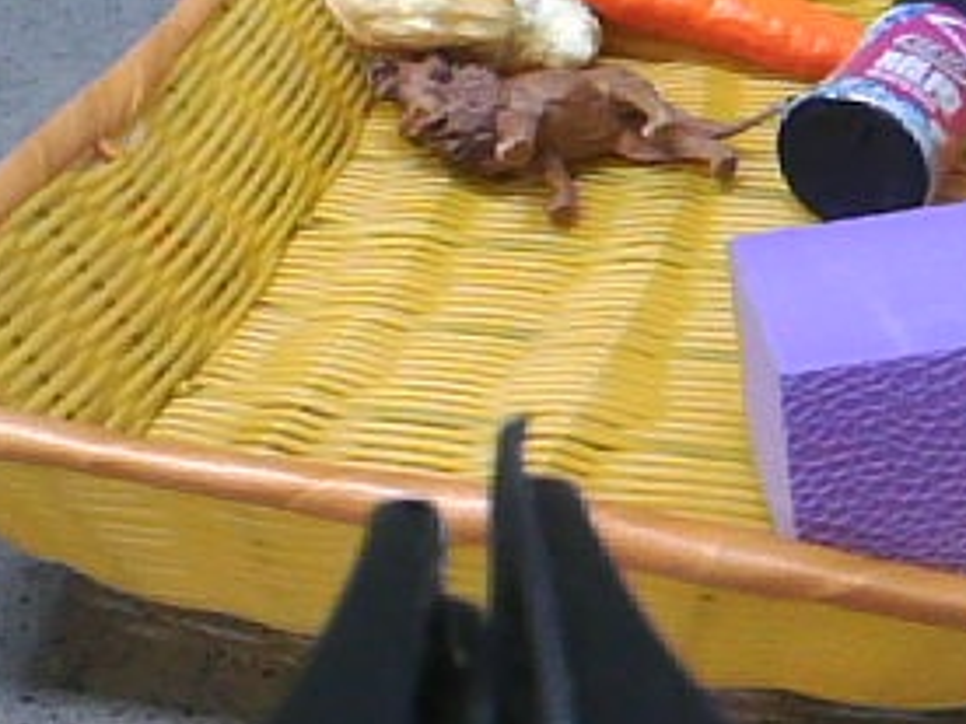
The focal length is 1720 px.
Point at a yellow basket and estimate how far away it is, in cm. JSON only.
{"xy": [222, 323], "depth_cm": 45.8}
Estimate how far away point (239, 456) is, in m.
0.308
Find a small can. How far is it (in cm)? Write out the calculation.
Position in the image: (873, 138)
Edge pixels: (854, 51), (958, 155)
Span in the image = √((958 - 854)² + (155 - 51)²) = 147 px
Physical span ≈ 4.2 cm
Distance from the camera = focal length · physical span / span in the image = 1720 · 4.2 / 147 = 49.1 cm
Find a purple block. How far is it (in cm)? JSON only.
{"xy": [922, 351], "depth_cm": 32.9}
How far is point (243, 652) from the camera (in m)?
0.374
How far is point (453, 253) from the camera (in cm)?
49.8
